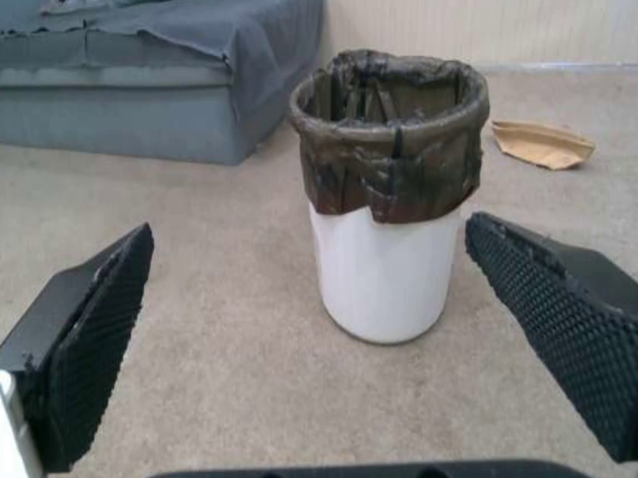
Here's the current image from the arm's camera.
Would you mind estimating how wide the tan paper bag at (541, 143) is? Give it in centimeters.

9.0

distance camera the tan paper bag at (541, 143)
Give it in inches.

34.1

